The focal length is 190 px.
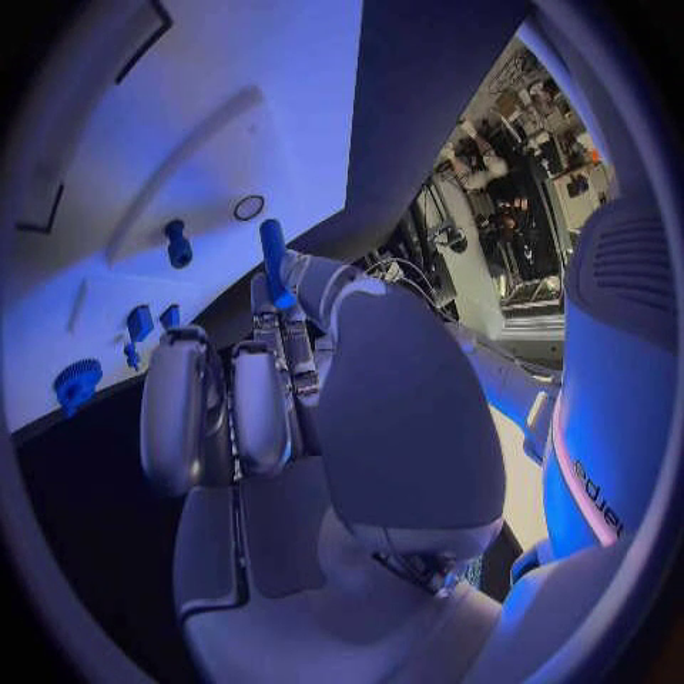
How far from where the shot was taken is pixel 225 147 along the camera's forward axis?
6.5 cm

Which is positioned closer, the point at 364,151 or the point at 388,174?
the point at 364,151

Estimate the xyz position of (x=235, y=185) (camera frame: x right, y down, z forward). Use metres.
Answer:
(-0.060, -0.073, 0.091)

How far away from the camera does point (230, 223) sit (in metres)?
0.115

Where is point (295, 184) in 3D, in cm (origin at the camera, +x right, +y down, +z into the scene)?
(-3.2, -9.6, 12.8)

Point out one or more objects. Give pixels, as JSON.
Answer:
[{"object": "blue peg", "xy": [274, 264]}, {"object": "small ring", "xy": [251, 207]}]

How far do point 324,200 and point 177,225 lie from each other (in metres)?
0.136

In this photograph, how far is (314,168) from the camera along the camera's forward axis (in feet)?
0.402

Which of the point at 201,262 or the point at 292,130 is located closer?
the point at 292,130

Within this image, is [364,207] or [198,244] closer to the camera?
[198,244]

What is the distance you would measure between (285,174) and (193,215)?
6.5 centimetres

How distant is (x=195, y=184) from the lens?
0.230ft

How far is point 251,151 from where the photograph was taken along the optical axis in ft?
0.257

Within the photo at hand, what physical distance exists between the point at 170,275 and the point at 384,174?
0.223 metres

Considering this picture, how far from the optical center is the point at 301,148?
0.324ft

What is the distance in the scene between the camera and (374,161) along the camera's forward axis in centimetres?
15.1

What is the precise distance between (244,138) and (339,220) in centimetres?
18.7

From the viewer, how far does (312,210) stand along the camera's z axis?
0.177 m
